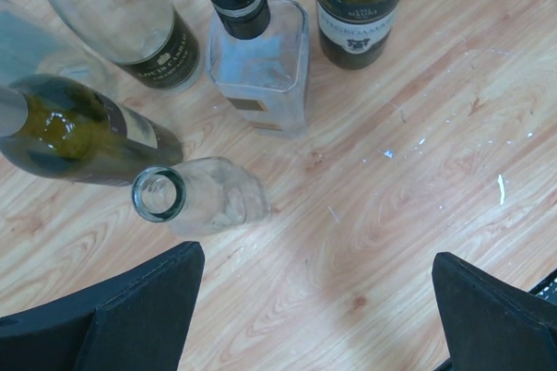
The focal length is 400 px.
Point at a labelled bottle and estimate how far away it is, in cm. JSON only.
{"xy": [70, 137], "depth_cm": 27.0}
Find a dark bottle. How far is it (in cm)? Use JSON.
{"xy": [358, 1], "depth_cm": 29.9}
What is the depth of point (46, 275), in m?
0.462
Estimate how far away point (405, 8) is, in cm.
46.3
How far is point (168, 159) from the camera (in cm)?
41.2
